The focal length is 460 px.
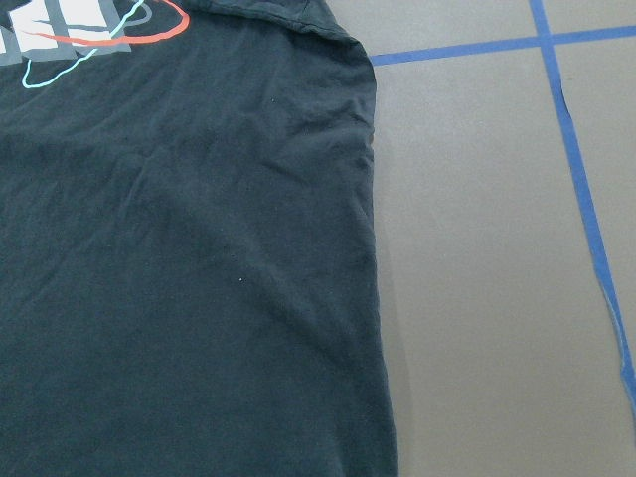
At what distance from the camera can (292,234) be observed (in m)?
0.334

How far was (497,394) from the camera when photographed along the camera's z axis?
0.291m

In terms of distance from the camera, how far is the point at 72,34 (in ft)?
1.358

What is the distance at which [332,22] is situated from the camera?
380mm

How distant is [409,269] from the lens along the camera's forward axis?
32.1 centimetres

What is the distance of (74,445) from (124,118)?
0.246 m

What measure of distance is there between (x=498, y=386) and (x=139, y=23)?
1.356ft

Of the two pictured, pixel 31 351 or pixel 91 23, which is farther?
pixel 91 23

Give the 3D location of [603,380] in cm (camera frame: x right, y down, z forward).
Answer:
(17.8, 9.0, 28.7)

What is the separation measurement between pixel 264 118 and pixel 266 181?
0.178 feet

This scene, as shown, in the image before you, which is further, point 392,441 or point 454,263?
point 454,263

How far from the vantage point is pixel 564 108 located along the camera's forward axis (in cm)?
34.5

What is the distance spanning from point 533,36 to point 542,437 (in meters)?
0.299

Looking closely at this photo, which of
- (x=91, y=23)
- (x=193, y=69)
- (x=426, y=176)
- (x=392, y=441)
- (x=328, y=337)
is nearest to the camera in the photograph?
(x=392, y=441)

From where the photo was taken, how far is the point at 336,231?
1.085 ft

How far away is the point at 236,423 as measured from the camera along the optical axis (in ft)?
0.978

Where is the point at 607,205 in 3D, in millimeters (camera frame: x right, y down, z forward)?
(201, -22, 320)

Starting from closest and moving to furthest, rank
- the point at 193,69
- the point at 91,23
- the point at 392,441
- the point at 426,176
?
the point at 392,441, the point at 426,176, the point at 193,69, the point at 91,23

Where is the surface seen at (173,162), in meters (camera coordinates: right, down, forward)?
(-0.114, -0.058, 0.359)

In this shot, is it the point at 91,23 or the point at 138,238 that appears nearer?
the point at 138,238

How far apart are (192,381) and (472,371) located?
0.607 ft

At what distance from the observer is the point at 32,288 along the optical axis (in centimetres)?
33.9

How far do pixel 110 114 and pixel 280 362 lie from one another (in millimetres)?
247
